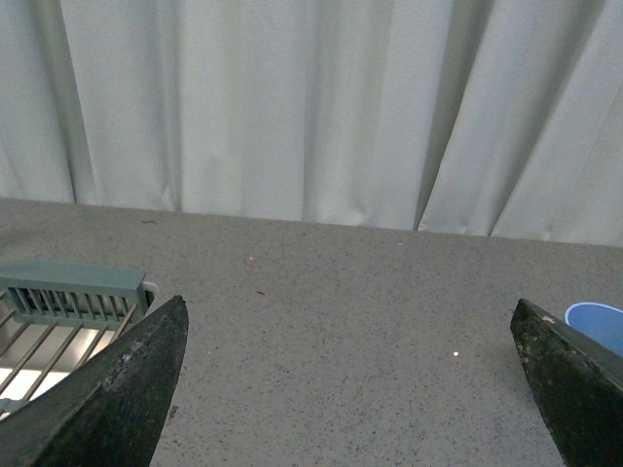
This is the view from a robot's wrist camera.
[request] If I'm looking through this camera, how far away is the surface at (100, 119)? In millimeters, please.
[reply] approximately 581 mm
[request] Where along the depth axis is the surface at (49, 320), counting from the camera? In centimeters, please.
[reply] approximately 49.2 cm
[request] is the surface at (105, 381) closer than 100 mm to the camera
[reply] yep
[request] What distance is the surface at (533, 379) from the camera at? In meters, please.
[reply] approximately 0.090 m
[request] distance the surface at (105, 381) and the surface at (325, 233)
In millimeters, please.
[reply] approximately 575 mm
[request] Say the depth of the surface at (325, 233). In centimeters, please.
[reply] approximately 63.8 cm
